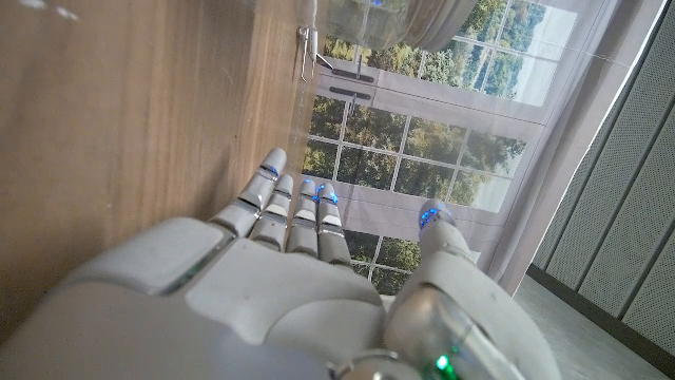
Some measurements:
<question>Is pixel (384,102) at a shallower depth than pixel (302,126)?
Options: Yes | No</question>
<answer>No</answer>
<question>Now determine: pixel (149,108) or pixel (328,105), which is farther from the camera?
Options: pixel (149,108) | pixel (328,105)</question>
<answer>pixel (328,105)</answer>
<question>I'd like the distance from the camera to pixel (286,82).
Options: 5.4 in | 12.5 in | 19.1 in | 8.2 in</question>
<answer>12.5 in</answer>
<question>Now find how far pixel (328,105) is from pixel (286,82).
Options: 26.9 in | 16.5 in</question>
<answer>16.5 in</answer>
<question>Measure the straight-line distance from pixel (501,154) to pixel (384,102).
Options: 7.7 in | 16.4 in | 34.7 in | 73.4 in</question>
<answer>16.4 in</answer>
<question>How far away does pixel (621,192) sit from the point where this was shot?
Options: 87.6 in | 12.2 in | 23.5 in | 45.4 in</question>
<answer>45.4 in</answer>
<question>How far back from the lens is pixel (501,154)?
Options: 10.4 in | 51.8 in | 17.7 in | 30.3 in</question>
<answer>30.3 in</answer>
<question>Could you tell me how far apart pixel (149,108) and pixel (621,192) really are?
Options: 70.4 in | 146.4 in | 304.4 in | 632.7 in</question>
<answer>70.4 in</answer>
